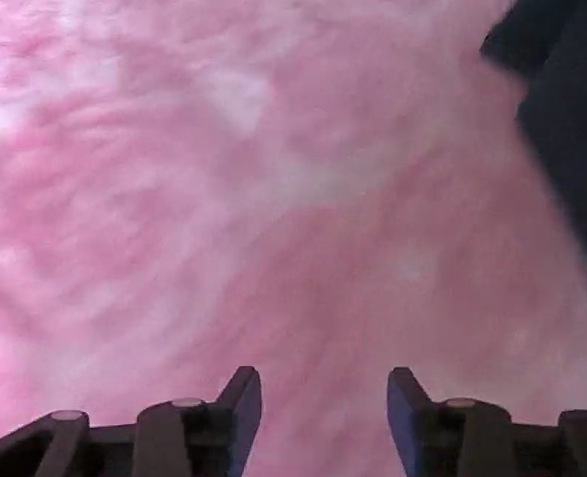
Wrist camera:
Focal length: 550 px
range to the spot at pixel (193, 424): 4 in
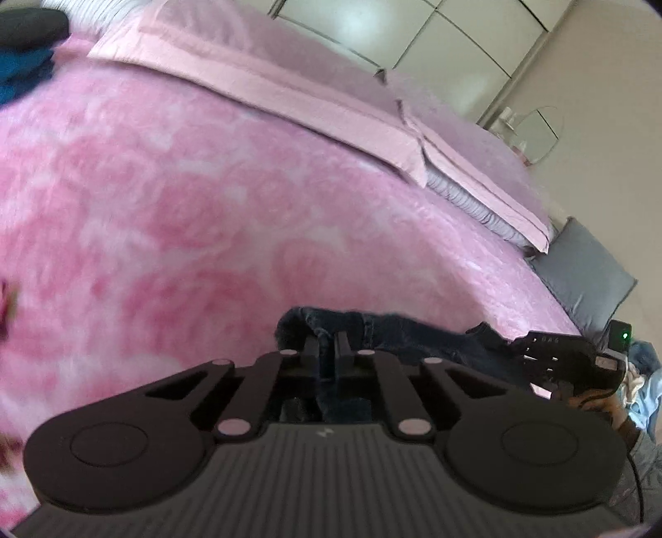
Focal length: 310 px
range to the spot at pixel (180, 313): 7 in
